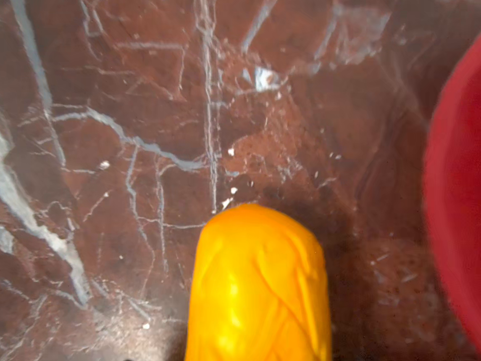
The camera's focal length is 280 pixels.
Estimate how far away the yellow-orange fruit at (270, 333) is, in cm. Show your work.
Real span ≈ 3.8 cm
Edge pixels: (187, 333), (330, 333)
Apparent span = 330 − 187 = 143 px
Distance = focal length × real span / apparent span = 280 × 3.8 / 143 = 7.4 cm
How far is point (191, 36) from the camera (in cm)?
13.2
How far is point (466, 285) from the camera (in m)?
0.054
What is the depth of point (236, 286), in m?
0.072
